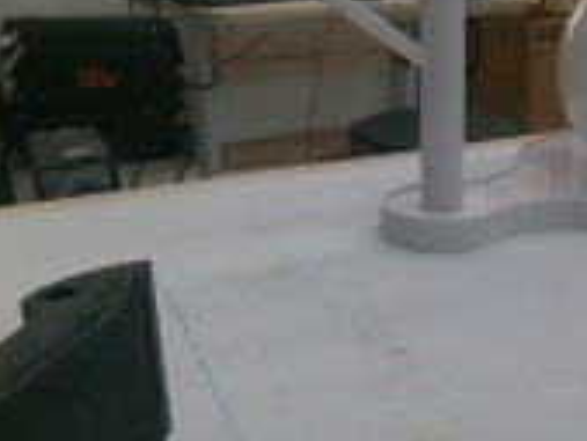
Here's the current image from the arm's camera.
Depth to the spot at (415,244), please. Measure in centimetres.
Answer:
33.9 centimetres
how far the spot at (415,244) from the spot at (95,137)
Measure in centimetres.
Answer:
150.0 centimetres
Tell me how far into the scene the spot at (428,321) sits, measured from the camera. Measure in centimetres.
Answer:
27.7 centimetres
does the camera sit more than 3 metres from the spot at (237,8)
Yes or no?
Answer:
No
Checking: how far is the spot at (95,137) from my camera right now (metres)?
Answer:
1.752 metres
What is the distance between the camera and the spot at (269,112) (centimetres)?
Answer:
188.1 centimetres
